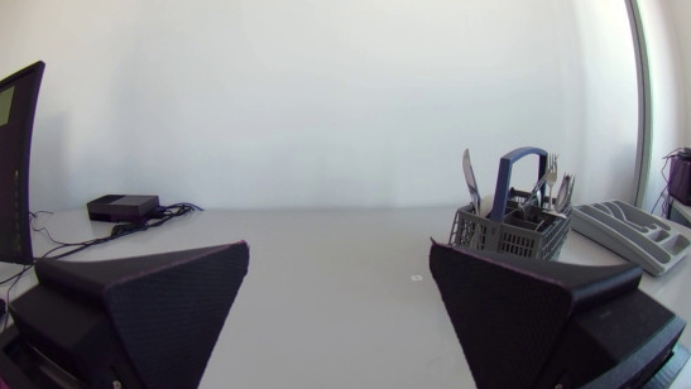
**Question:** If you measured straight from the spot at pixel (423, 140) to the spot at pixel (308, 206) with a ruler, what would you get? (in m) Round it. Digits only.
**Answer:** 0.38

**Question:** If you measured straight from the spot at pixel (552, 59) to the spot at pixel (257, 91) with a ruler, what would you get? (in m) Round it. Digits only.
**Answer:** 1.01

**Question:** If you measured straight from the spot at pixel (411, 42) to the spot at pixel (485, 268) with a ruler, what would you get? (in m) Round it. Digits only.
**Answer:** 0.81

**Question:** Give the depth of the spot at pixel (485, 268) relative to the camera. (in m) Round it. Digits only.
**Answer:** 0.07

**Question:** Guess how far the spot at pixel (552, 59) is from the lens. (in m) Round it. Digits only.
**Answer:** 0.74

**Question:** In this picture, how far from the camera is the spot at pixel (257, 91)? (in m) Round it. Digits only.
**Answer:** 0.73

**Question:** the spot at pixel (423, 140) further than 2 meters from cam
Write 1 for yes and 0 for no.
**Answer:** 0

